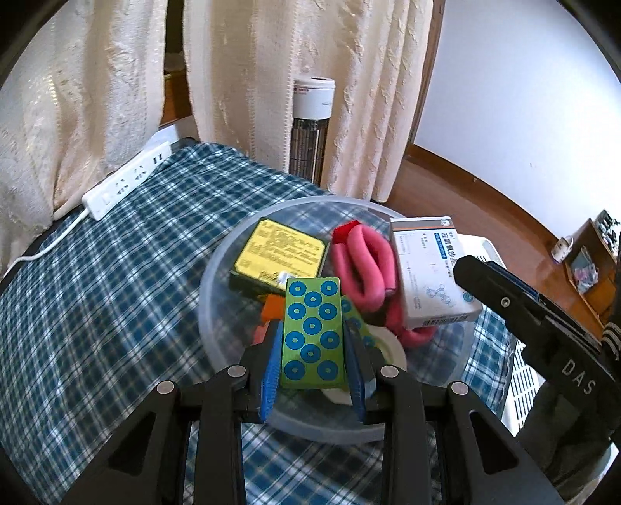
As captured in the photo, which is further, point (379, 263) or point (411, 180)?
point (411, 180)

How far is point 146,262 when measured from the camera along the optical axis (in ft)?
0.707

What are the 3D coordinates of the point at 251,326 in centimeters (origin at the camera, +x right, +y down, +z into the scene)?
(-4.9, 5.2, 18.7)

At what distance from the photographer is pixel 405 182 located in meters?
1.818

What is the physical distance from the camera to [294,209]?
24.8 cm

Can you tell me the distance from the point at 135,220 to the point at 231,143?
318 mm

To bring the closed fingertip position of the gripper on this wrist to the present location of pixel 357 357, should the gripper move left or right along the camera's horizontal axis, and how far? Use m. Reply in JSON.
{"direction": "right", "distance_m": 0.019}

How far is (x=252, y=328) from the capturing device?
0.186 metres

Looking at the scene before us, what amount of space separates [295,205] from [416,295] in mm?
147

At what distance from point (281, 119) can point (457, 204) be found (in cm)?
186.5

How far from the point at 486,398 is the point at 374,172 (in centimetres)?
120.8

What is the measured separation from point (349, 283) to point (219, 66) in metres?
0.499

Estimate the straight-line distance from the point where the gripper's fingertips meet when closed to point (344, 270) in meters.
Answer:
0.074

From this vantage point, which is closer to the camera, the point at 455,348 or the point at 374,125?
the point at 455,348

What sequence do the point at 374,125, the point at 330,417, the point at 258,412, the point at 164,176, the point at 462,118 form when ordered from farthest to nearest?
1. the point at 462,118
2. the point at 374,125
3. the point at 164,176
4. the point at 330,417
5. the point at 258,412

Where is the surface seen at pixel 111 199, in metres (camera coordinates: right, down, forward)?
(-0.312, -0.100, 0.267)

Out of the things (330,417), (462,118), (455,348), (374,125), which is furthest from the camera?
(462,118)

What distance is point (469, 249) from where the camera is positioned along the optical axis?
1.512ft

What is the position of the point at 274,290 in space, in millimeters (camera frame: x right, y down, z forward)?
(-26, 20, 171)

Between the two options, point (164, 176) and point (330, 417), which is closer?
point (330, 417)

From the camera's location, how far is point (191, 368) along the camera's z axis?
15.7 centimetres

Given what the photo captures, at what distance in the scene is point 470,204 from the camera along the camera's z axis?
176.4cm

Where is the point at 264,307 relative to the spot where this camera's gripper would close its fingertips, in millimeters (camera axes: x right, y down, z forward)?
(-32, -4, 33)

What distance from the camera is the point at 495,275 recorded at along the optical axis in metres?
0.096

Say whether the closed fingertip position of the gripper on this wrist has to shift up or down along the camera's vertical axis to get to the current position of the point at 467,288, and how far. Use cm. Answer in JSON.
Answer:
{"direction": "up", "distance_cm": 2.1}

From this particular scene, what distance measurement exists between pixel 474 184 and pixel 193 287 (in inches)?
102.26

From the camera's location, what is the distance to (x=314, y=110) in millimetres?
466
